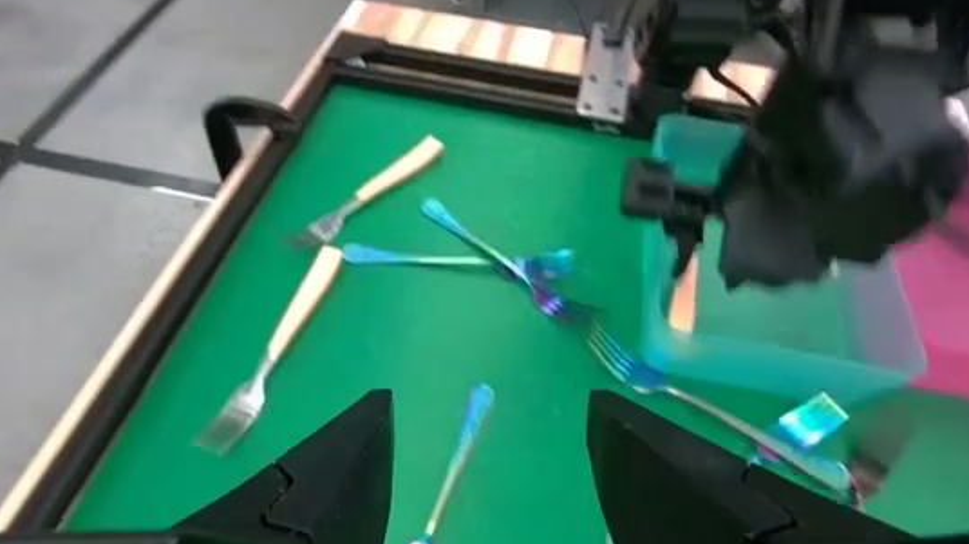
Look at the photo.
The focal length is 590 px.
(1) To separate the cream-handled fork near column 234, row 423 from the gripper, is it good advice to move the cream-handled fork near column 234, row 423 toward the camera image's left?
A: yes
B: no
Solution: A
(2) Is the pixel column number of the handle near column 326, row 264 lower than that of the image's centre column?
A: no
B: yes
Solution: B
